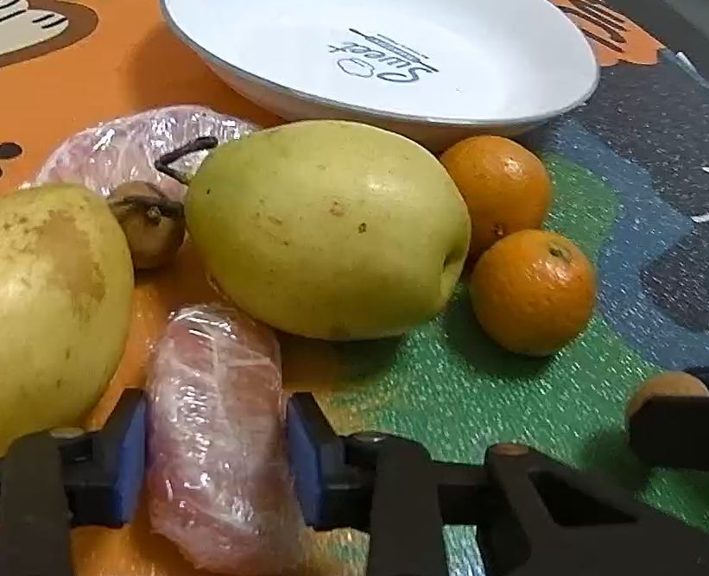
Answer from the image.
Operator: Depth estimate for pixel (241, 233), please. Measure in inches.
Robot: From the lens, pixel (241, 233) is about 6.4 in away.
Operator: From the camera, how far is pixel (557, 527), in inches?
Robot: The depth of pixel (557, 527) is 2.9 in.
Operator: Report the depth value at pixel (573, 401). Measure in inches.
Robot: The distance from the camera to pixel (573, 401) is 7.7 in.
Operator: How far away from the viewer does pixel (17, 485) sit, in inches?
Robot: The distance from the camera to pixel (17, 485) is 3.1 in.
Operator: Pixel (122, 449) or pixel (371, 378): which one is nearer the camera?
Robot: Weighing pixel (122, 449) against pixel (371, 378) for camera distance, the nearer is pixel (122, 449).
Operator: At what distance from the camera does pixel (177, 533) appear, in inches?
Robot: The range from the camera to pixel (177, 533) is 5.1 in.
